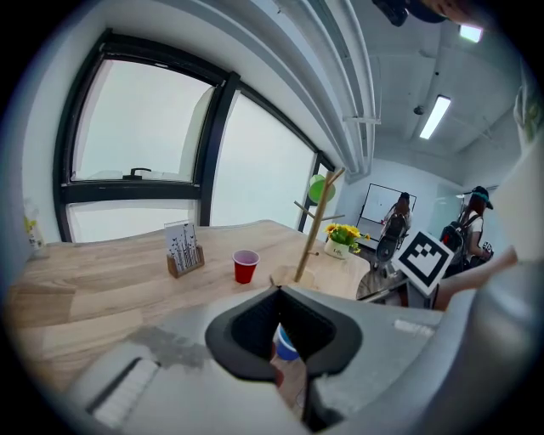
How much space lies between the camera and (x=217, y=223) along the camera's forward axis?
42.17 inches

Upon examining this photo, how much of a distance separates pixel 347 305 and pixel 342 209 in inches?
143.27

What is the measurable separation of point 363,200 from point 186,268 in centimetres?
367.9

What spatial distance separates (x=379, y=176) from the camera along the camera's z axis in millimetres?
2630

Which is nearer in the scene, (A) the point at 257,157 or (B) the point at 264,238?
(B) the point at 264,238

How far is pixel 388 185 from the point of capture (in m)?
2.53

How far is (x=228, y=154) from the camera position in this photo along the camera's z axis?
93.0cm

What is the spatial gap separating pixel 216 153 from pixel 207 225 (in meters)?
0.52

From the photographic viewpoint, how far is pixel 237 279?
13.09 inches

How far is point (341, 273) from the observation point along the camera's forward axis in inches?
19.25

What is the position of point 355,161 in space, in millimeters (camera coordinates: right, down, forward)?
(1696, -1292, 2350)

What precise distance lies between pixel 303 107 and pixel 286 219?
1437 millimetres

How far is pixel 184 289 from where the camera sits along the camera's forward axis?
0.26 metres

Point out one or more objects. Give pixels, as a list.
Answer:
- blue cup (286, 342)

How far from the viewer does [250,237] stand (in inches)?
25.64

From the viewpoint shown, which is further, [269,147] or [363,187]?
[363,187]

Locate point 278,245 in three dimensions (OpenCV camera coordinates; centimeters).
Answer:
(0.9, 12.3, 62.6)

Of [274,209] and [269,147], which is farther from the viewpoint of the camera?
[274,209]
